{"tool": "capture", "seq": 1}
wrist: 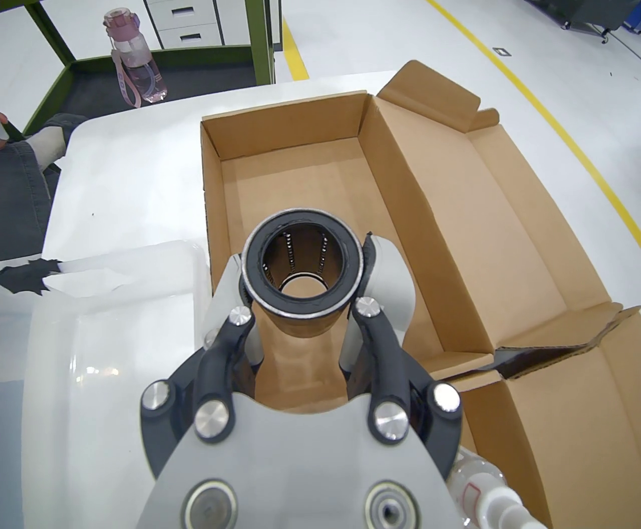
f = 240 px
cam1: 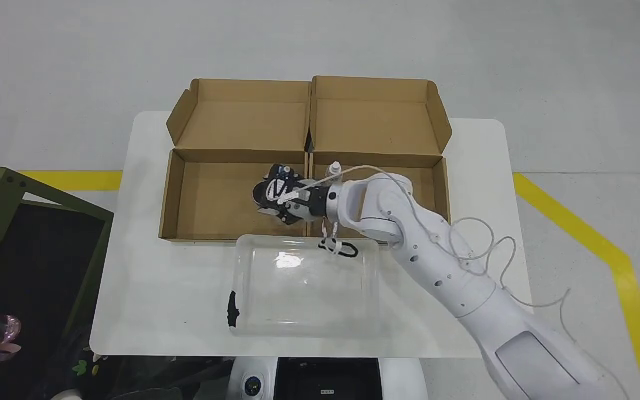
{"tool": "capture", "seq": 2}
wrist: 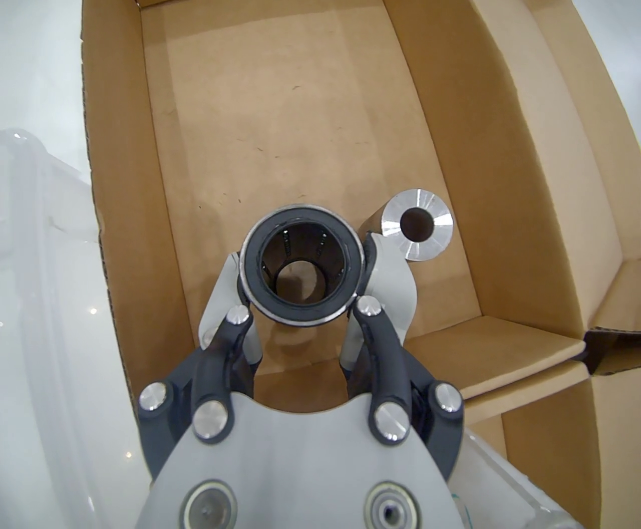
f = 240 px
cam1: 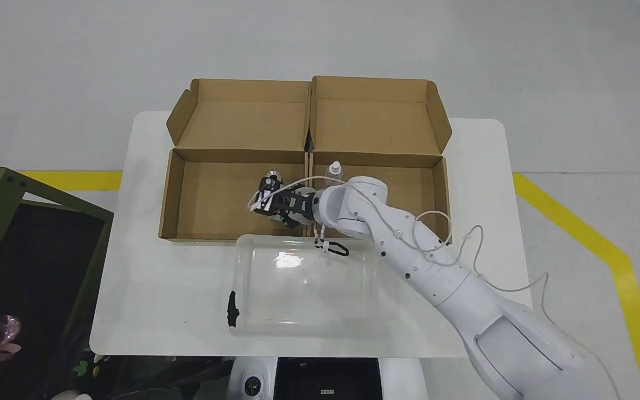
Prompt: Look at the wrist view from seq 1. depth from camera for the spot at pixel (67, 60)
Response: Roughly 25.9 inches.

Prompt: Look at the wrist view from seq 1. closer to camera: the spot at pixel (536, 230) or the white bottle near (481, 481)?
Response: That's the white bottle near (481, 481).

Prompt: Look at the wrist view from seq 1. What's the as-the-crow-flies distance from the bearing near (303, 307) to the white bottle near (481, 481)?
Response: That's roughly 5.4 inches.

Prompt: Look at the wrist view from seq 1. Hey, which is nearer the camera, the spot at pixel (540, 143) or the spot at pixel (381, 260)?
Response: The spot at pixel (381, 260), I think.

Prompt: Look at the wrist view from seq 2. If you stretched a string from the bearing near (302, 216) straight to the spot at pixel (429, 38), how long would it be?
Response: Straight line: 6.5 inches.

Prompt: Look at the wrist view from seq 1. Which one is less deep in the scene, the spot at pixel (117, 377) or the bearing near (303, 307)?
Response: The bearing near (303, 307) is closest.

